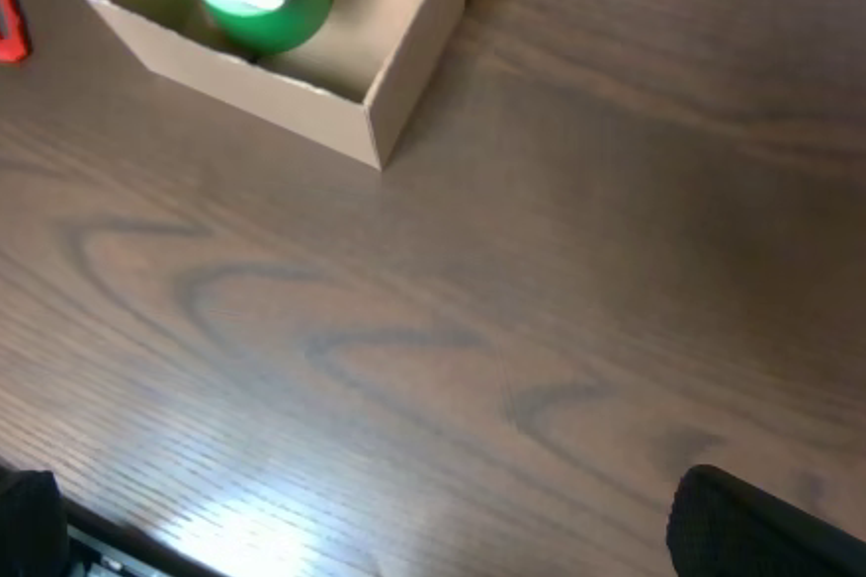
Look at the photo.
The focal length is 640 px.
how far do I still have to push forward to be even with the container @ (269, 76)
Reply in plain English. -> The along-axis distance from the fingertips to the container @ (269, 76) works out to 0.296 m.
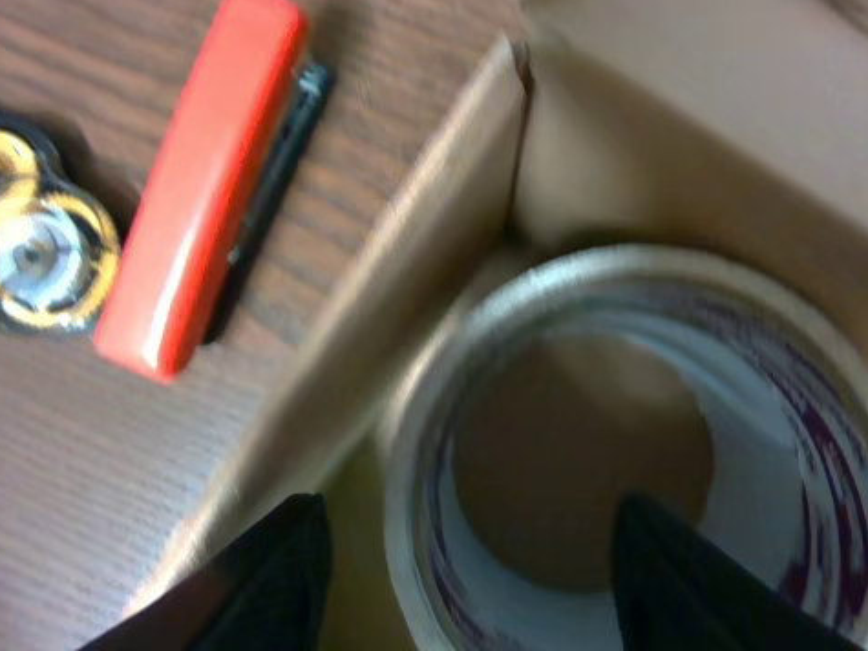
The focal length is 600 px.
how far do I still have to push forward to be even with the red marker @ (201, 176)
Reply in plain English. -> The along-axis distance from the fingertips to the red marker @ (201, 176) works out to 0.071 m.
